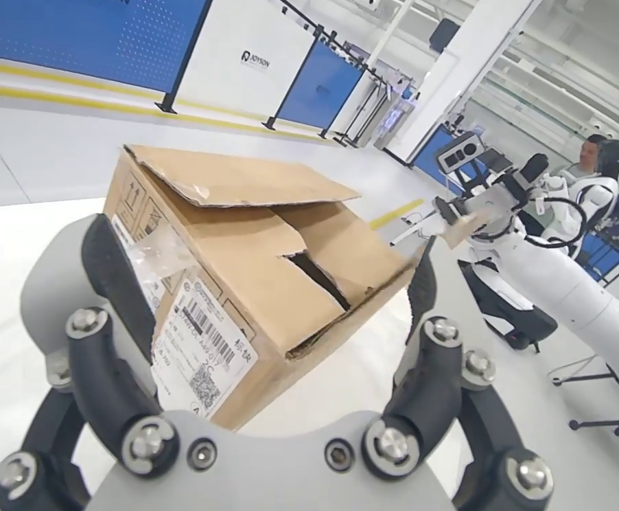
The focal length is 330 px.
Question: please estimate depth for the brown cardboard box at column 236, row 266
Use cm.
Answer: roughly 24.3 centimeters

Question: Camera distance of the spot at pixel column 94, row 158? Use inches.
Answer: roughly 57.3 inches

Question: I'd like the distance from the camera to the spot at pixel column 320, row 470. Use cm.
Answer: roughly 6.3 centimeters

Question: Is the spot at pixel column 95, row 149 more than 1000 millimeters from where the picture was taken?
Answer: yes

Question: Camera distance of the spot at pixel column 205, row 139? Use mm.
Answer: roughly 2430 millimeters

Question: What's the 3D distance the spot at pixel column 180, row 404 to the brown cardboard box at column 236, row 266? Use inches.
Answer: roughly 5.2 inches

